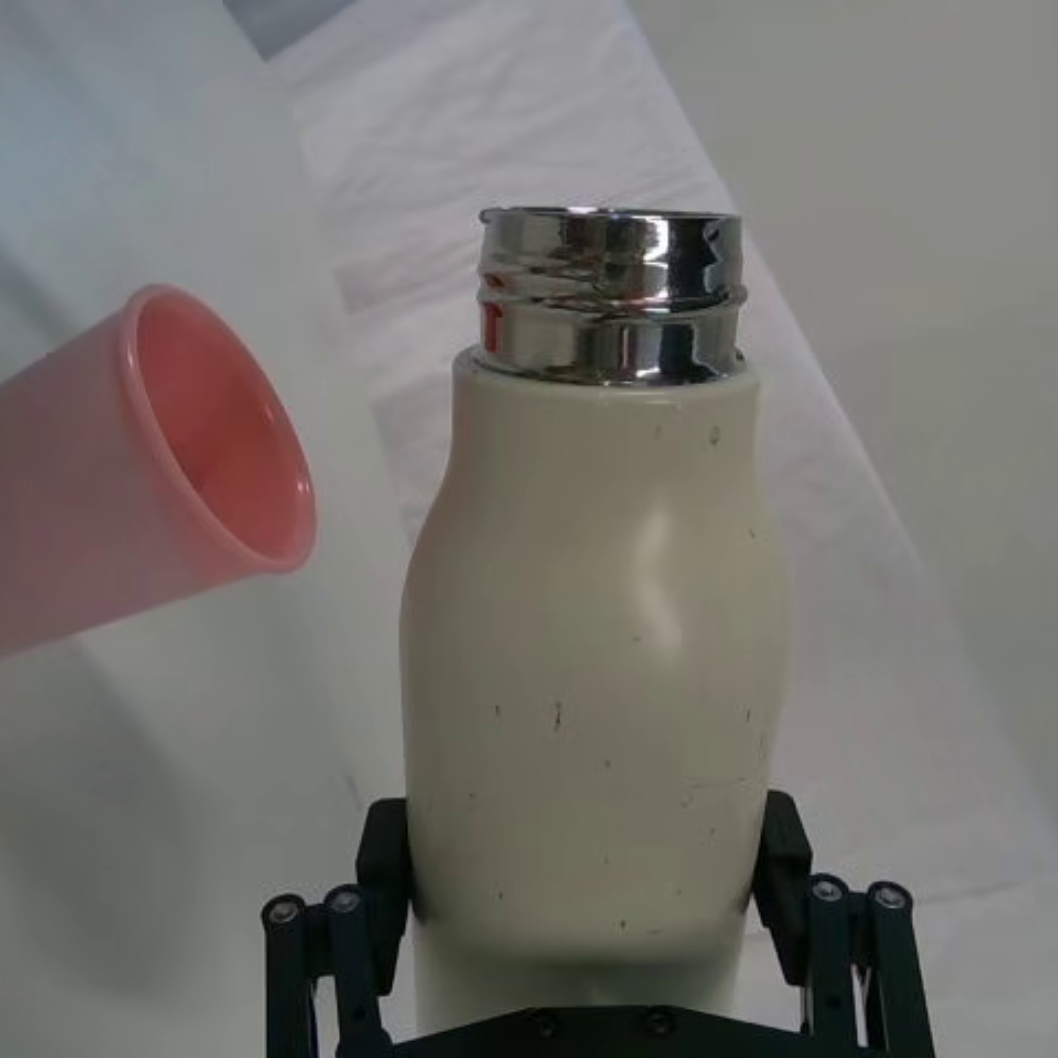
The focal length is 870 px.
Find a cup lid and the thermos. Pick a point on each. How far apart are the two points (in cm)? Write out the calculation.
Cup lid: at (80, 514), depth ≈ 16.4 cm
Thermos: at (589, 673), depth ≈ 12.7 cm
Gap in the image plane ≈ 9.8 cm
Depth gap = 16.4 − 12.7 = 3.7 cm
Straight-line distance = √(gap in the image plane² + depth gap²) = √(9.8² + 3.7²) = 10.5 cm
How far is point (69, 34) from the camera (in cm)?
39.2
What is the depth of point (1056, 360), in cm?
70.2
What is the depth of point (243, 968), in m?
0.254
